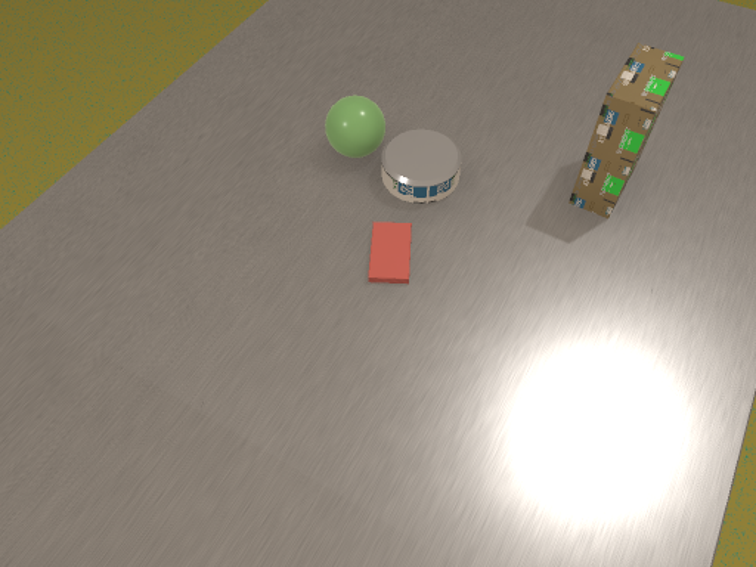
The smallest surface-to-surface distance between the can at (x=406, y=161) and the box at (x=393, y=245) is 3 centimetres.
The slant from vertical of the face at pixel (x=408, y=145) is 90°.
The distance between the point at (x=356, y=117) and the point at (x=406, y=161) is 7 centimetres.
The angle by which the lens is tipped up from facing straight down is 34°.
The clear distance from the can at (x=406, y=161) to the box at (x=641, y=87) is 12 centimetres.
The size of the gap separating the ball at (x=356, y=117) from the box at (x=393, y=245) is 9 centimetres.
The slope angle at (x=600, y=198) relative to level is 90°.
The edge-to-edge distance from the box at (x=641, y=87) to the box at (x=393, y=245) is 17 centimetres.
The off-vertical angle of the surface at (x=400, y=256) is 90°.
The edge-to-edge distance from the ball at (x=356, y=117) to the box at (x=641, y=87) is 21 centimetres.
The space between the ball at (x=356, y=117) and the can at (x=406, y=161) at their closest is 1 centimetre.
